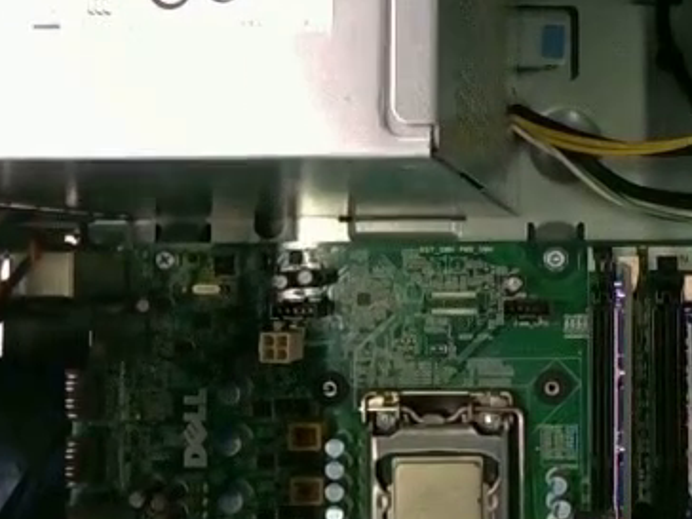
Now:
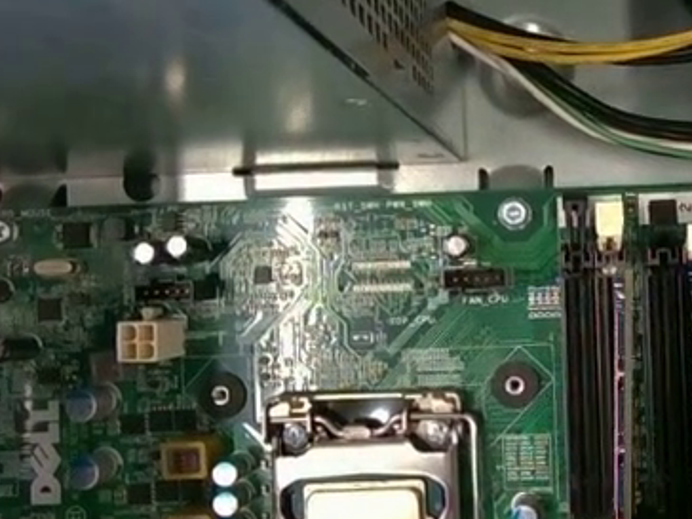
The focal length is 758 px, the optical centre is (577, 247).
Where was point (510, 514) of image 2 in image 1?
[545, 484]
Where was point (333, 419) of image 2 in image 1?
[416, 409]
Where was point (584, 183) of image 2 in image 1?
[608, 237]
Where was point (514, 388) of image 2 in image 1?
[551, 390]
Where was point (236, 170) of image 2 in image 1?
[342, 217]
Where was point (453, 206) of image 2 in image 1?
[509, 252]
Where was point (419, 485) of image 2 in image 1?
[479, 460]
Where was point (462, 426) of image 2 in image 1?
[513, 417]
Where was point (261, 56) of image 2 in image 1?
[432, 187]
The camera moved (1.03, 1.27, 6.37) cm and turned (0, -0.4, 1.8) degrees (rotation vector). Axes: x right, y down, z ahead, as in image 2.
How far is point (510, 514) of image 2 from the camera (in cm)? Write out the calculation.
Same point in image 1: (545, 484)
Lens distortion: small
Without the rotation = (545, 484) rotated by (0, 0.4, -1.8) degrees = (558, 485)
Parallax in x = 558 − 510 = 48 px
Pixels from centre = 558 − 577 = -19 px
Depth = (focal length × move right − pixels from centre × move ahead) / parallax = (758 × 1.03 − (-19) × 6.37) / 48 = (780.74 − (-121.03)) / 48 = 901.77 / 48 = 18.8 cm
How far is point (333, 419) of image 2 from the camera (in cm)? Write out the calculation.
Same point in image 1: (416, 409)
Lens distortion: small
Without the rotation = (416, 409) rotated by (0, 0.4, -1.8) degrees = (427, 414)
Parallax in x = 427 − 333 = 94 px
Pixels from centre = 427 − 577 = -150 px
Depth = (focal length × move right − pixels from centre × move ahead) / parallax = (758 × 1.03 − (-150) × 6.37) / 94 = (780.74 − (-955.5)) / 94 = 1736.24 / 94 = 18.5 cm
